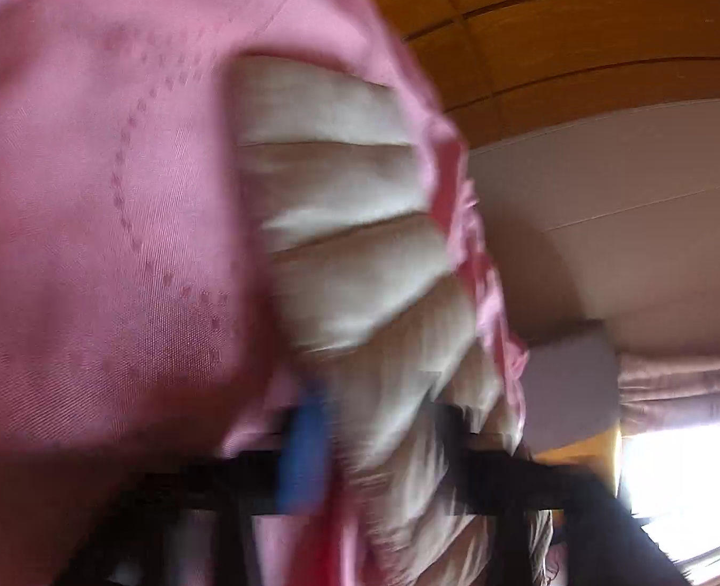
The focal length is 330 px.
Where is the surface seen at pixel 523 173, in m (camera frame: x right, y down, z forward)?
(0.687, -0.509, 1.203)

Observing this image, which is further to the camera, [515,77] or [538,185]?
[538,185]

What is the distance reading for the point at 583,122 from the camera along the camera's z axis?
1.049 meters

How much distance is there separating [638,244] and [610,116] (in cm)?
59.0

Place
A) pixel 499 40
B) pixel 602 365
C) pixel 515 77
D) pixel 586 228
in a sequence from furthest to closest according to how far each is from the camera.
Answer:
pixel 586 228, pixel 602 365, pixel 515 77, pixel 499 40

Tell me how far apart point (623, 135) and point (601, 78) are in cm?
39.9

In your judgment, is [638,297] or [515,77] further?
[638,297]

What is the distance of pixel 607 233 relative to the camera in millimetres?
1047

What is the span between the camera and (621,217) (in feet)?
3.310

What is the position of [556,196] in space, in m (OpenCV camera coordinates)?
(0.807, -0.405, 1.146)

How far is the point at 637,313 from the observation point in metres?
0.984

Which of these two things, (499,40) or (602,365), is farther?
(602,365)

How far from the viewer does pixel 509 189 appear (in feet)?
4.052

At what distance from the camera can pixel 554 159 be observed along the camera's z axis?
113.6 centimetres

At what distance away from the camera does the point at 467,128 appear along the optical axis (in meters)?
1.088

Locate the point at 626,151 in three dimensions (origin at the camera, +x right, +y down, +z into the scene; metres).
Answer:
(1.130, -0.623, 0.960)

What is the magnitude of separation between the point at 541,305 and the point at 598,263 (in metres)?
0.307

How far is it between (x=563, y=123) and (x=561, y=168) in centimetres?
21.5

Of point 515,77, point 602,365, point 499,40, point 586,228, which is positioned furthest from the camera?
point 586,228

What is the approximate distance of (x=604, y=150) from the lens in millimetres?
1018

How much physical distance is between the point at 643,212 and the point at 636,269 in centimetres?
24.9

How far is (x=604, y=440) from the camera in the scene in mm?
855

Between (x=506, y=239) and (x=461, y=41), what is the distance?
84.0cm
